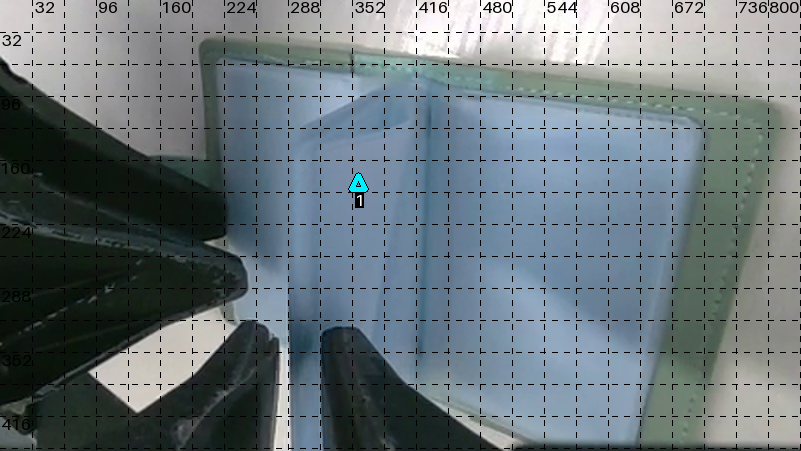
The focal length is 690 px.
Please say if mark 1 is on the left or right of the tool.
Right

